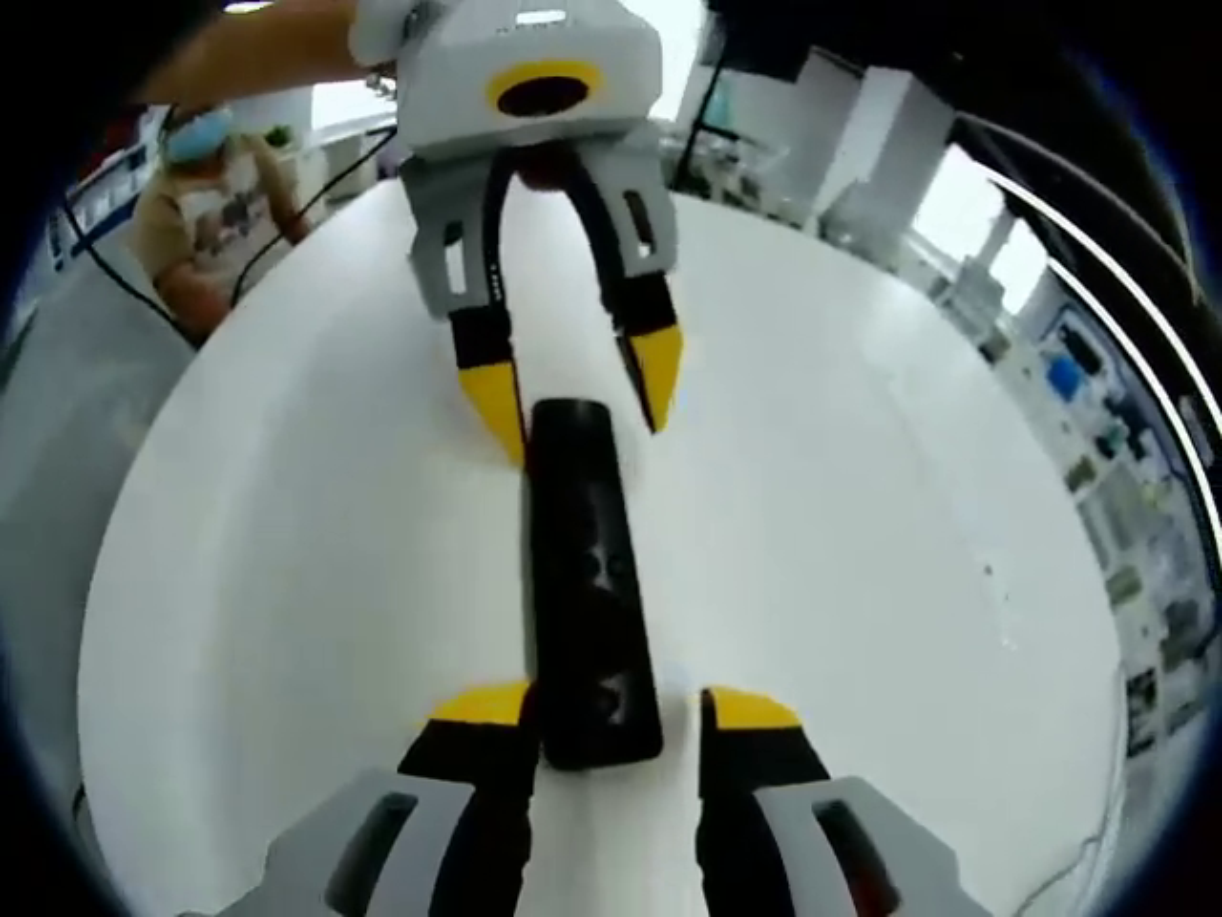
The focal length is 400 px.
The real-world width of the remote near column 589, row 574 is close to 3.7 cm.
